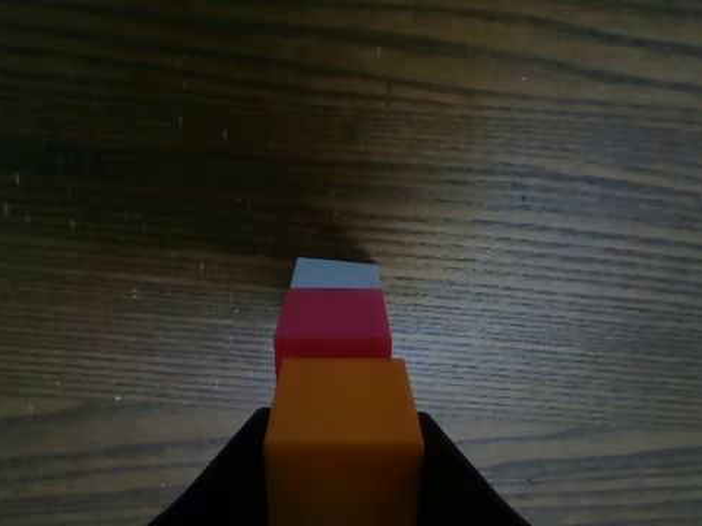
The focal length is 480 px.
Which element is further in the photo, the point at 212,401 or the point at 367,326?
the point at 212,401

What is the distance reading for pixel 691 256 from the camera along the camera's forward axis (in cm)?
15.5

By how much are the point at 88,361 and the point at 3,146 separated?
0.242 ft

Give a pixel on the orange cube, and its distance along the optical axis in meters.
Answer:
[340,424], 0.080 meters

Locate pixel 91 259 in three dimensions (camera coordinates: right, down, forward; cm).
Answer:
(-8.3, -0.1, 14.8)

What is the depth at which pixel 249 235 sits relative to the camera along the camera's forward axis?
0.484ft

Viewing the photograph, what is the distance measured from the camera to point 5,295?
151 mm

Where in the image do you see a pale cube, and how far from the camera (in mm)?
(334, 273), 142 mm

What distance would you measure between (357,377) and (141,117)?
9.9cm

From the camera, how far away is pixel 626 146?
0.468 feet

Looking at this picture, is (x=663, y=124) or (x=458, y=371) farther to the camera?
(x=458, y=371)

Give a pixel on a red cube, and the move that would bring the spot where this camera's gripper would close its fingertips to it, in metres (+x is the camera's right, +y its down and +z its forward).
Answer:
(334, 325), offset (-0.001, -0.022, 0.014)

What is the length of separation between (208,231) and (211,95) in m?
0.04

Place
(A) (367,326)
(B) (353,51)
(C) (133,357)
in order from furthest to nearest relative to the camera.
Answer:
(C) (133,357) > (B) (353,51) > (A) (367,326)

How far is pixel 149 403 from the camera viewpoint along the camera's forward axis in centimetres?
16.6

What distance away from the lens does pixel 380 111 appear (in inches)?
5.39

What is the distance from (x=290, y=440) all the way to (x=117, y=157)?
0.343ft

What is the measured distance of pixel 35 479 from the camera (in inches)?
6.94

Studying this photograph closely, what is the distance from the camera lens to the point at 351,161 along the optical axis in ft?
0.46

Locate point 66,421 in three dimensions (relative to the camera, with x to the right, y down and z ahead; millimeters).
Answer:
(-104, 58, 168)
